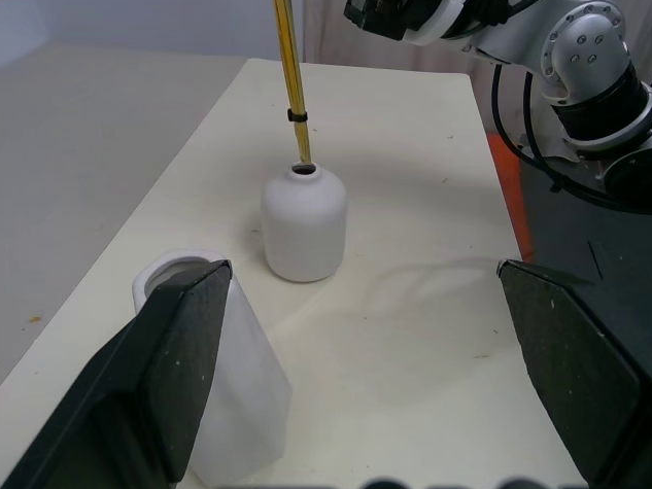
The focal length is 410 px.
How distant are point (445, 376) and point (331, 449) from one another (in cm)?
9.3

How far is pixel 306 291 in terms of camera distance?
33.2cm

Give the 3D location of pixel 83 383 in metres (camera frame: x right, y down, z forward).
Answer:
(-0.037, 0.021, 0.060)

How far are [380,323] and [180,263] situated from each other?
0.183m

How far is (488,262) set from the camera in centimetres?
36.0

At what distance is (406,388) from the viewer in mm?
273

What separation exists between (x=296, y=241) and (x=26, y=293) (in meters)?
0.226

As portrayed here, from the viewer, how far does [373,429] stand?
252mm

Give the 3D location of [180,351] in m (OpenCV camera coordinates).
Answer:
(-0.025, 0.019, 0.070)

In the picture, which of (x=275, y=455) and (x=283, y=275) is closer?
(x=275, y=455)

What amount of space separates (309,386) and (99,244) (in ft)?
0.783

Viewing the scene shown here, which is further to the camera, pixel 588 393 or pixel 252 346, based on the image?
pixel 252 346

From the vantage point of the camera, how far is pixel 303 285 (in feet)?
1.103

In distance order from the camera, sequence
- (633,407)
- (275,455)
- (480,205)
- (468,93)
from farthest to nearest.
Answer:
(468,93) → (480,205) → (275,455) → (633,407)

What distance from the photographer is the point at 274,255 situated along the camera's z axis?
0.319 metres

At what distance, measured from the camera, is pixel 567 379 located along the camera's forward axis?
75 millimetres

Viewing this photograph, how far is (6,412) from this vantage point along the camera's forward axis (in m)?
0.255

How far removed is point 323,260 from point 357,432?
0.422 ft

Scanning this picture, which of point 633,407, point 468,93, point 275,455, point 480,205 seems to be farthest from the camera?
point 468,93

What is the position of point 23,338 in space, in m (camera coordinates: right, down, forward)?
(-0.223, 0.069, 0.294)

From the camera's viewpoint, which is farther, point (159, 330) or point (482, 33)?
point (482, 33)

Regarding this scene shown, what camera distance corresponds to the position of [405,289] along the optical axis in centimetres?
33.5

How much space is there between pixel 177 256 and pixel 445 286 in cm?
23.7
